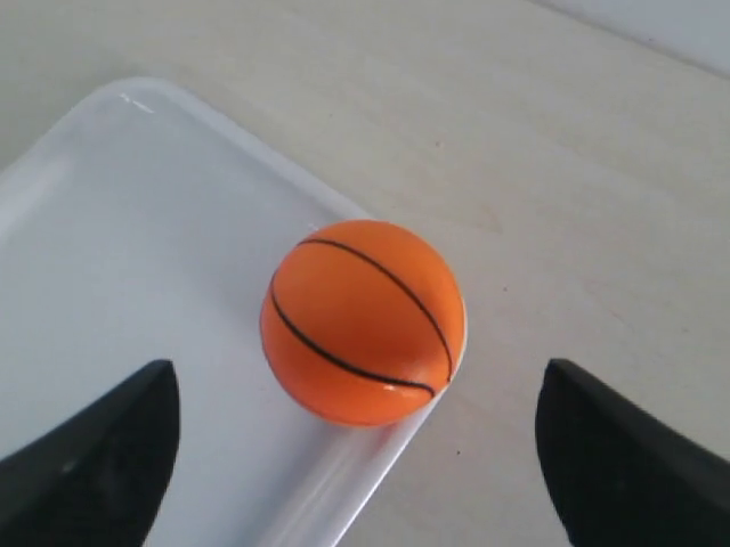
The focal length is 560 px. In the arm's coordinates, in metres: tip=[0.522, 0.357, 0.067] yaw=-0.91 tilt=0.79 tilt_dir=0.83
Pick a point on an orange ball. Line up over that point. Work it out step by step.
Orange ball: pixel (363, 323)
Spot straight below the gripper: (376, 418)
Error right in the picture ≈ -0.003 m
Error up in the picture ≈ 0.021 m
Picture right, in the arm's axes = (cos(yaw), sin(yaw)) = (cos(-0.91), sin(-0.91)) = (0.614, -0.790)
Picture up, in the arm's axes = (-sin(yaw), cos(yaw)) = (0.790, 0.614)
Move = error right * picture right + error up * picture up = -0.003 * (0.614, -0.790) + 0.021 * (0.790, 0.614) = (0.015, 0.015) m
Target = tip + move = (0.522, 0.357) + (0.015, 0.015) = (0.537, 0.372) m
Length of the move = sqrt(0.015^2 + 0.015^2) = 0.021 m
Lined up to begin with (within 0.02 m)? 0.021 >= 0.02, so no
